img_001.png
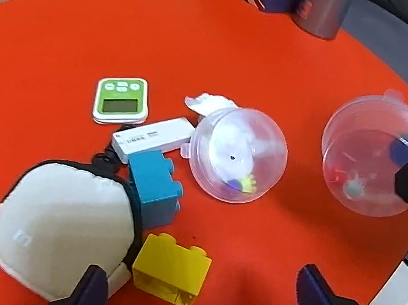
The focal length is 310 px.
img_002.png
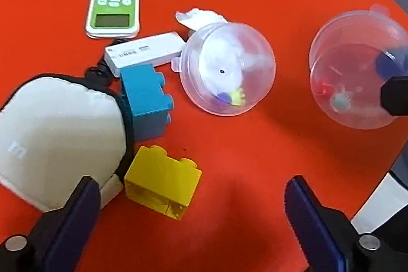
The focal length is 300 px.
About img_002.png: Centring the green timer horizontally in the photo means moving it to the right.
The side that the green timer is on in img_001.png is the left.
